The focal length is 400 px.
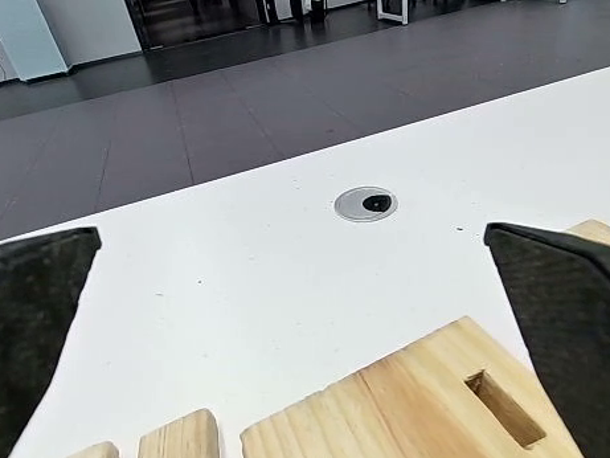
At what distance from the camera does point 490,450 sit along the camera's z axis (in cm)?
17.1

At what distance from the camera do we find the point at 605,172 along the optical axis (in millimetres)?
386

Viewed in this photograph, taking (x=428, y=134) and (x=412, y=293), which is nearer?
(x=412, y=293)

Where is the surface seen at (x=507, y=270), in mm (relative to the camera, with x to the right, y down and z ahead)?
(45, 9, 87)

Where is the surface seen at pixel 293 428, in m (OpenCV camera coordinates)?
(-0.006, 0.097, 0.196)

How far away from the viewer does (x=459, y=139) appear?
19.50 inches

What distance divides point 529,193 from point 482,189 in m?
0.04

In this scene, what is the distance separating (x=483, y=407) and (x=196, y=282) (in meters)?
0.24

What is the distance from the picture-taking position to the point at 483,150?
462mm

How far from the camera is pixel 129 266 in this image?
1.254 ft

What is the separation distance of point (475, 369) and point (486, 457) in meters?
0.04

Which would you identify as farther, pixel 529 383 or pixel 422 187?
pixel 422 187

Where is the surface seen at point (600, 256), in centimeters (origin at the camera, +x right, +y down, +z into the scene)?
(4.7, 0.4, 6.2)

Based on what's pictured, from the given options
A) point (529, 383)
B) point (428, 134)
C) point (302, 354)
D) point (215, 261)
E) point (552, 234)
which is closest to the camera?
point (552, 234)

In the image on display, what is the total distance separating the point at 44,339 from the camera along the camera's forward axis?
0.08 metres

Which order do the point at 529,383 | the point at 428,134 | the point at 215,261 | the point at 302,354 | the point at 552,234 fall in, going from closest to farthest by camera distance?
1. the point at 552,234
2. the point at 529,383
3. the point at 302,354
4. the point at 215,261
5. the point at 428,134

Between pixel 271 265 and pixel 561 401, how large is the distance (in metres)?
0.29

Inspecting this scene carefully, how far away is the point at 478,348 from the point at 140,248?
1.063ft

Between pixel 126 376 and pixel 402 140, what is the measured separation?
40.8 cm

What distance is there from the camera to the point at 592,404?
6.2cm

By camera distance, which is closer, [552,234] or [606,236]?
[552,234]

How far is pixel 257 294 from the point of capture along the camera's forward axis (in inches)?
12.67

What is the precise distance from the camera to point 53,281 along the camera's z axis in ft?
0.27
